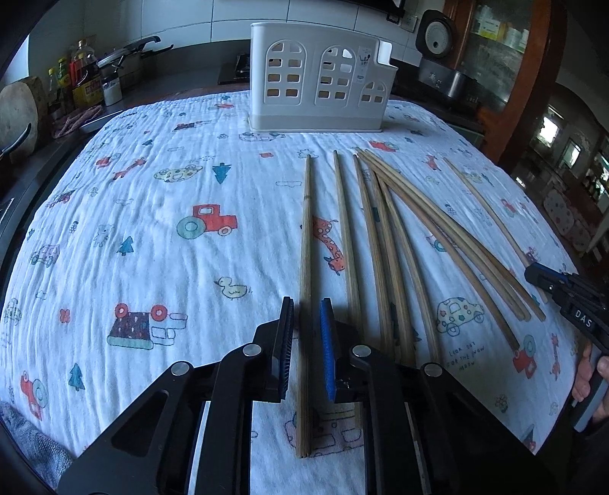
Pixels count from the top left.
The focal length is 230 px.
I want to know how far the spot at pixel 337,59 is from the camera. It's 206 mm away.
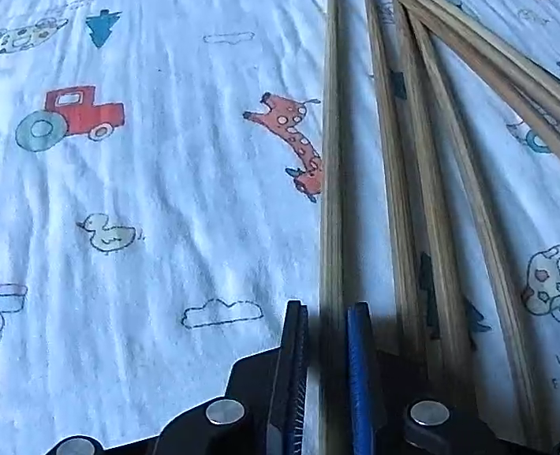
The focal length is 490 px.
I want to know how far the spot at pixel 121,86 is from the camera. It's 184 mm away.
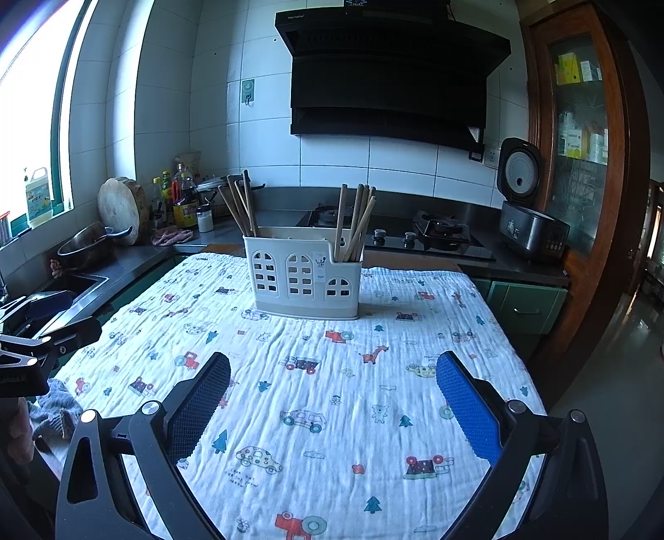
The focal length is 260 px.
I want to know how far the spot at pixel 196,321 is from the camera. It's 413 mm away.
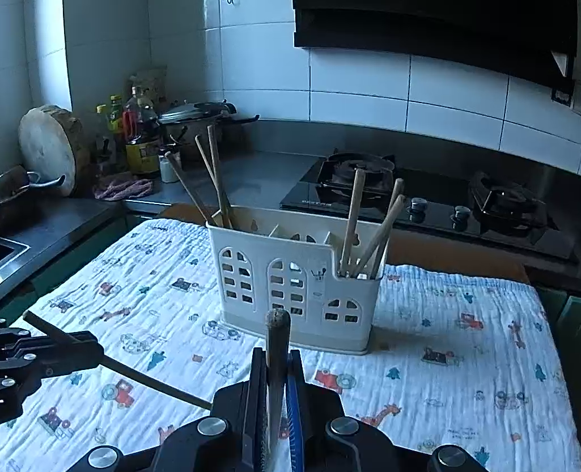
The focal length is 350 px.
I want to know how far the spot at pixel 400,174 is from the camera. It's 1043 mm away.
